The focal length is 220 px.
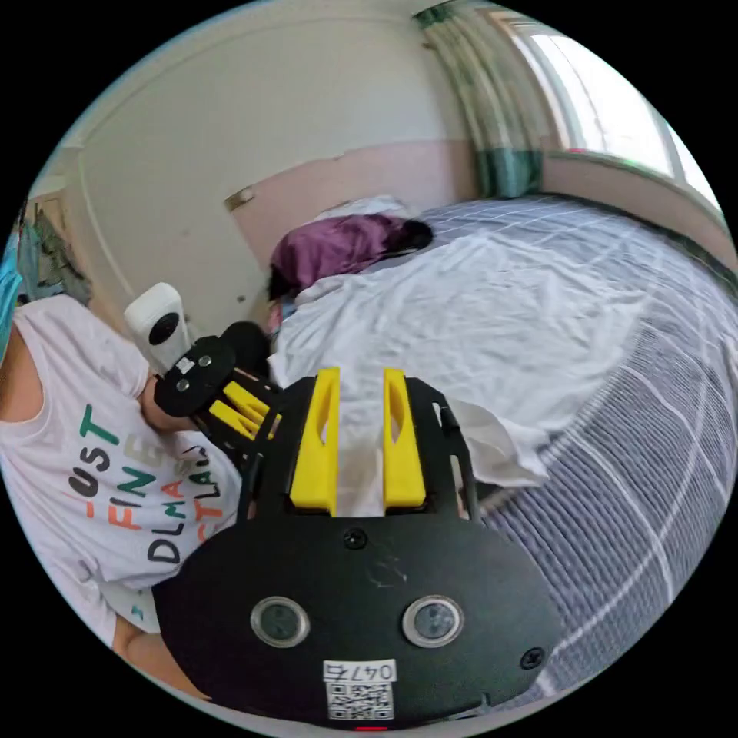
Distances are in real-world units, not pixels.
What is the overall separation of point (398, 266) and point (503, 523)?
0.653m

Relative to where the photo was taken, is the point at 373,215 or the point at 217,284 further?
the point at 217,284

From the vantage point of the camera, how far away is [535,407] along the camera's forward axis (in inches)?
8.43

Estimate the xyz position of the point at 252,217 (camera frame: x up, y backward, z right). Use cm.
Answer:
(99.0, -101.8, -74.7)

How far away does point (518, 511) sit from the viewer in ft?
0.508

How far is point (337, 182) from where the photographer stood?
1.068m

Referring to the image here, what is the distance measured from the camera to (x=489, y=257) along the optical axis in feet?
1.593

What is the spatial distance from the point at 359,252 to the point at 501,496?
29.23 inches

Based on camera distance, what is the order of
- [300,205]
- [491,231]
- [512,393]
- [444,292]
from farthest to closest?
[300,205]
[491,231]
[444,292]
[512,393]

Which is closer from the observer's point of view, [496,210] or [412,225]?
[412,225]

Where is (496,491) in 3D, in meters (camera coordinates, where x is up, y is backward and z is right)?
(-0.117, -0.176, 0.126)

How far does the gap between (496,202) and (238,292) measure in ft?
6.356

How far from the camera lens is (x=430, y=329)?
36.3 centimetres

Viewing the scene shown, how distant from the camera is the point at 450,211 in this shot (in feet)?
3.627

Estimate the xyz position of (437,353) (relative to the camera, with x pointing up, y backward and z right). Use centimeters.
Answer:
(3.3, -32.2, 10.1)

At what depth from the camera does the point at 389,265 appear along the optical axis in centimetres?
62.8

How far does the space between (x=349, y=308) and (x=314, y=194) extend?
1206mm

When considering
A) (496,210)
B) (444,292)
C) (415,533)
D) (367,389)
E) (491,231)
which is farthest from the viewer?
(496,210)

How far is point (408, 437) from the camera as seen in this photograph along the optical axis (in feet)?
0.256

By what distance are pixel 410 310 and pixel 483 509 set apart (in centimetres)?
36.1

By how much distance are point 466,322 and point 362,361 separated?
7.62 inches

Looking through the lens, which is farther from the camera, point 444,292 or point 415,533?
point 444,292

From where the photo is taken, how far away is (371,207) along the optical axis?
0.935 m
